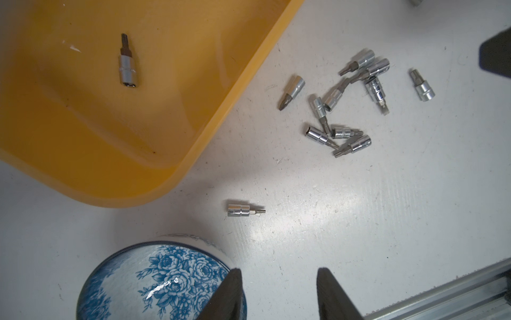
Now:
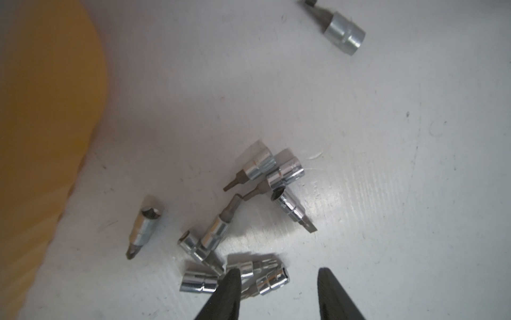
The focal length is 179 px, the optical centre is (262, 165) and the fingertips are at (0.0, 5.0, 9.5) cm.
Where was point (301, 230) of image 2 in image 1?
[378, 114]
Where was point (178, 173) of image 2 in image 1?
[315, 61]
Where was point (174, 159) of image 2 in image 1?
[315, 52]
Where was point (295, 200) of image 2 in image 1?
[379, 86]
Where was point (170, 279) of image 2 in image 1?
[295, 135]
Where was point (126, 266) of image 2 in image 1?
[273, 118]
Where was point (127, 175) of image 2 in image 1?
[288, 57]
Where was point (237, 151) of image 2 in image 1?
[351, 53]
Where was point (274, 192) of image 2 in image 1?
[369, 78]
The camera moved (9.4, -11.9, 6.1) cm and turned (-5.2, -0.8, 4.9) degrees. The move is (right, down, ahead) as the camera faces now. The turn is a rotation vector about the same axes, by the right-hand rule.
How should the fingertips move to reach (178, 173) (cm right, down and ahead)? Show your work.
Match in image 1: (315, 61)
Lens distortion: small, but non-square pixels can throw off triangulation
Depth: about 10.5 cm
Right of the camera = (x - centre x) * depth / focal length = (178 - 262) * 10.5 / 179 = -4.9 cm
Down from the camera = (y - centre y) * depth / focal length = (173 - 165) * 10.5 / 179 = 0.5 cm
Offset = (right, down, depth) - fingertips = (-4.9, 0.5, 10.5) - (0.0, 5.0, 9.5) = (-4.9, -4.5, 1.0) cm
Between the fingers? no
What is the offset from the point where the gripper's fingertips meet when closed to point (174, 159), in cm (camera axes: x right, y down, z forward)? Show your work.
Match in image 1: (315, 52)
Lens distortion: small
Without the rotation = (315, 52) rotated by (5.2, 0.8, -4.9) degrees = (310, 23)
Disparity in x = 310 - 174 = 136 px
Pixels from centre = 310 - 262 = 48 px
Depth = (focal length * move right - pixels from centre * move ahead) / disparity = (179 * 9.4 - 48 * 6.1) / 136 = (1682.6 - 292.8) / 136 = 1389.8 / 136 = 10.2 cm
Right of the camera = (x - centre x) * depth / focal length = (174 - 262) * 10.2 / 179 = -5.0 cm
Down from the camera = (y - centre y) * depth / focal length = (159 - 165) * 10.2 / 179 = -0.3 cm
Offset = (right, down, depth) - fingertips = (-5.0, -0.3, 10.2) - (0.0, 5.0, 9.5) = (-5.0, -5.3, 0.7) cm
Between the fingers? no
